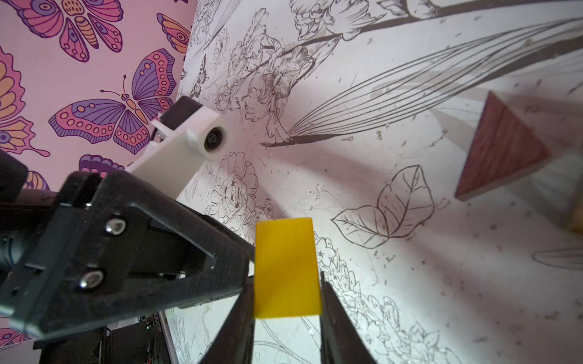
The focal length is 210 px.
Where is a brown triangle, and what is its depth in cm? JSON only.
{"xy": [509, 153], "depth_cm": 7.4}
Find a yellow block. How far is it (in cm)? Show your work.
Position in the image: (286, 283)
Opposite edges: (254, 270), (317, 265)
Apparent size = sqrt((317 - 254)**2 + (270 - 265)**2) = 63 px
Actual size ~ 2.9 cm
Distance = focal length * actual size / apparent size = 210 * 2.9 / 63 = 9.7 cm
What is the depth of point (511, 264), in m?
0.089
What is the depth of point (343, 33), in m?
0.168
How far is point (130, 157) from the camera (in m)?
0.539
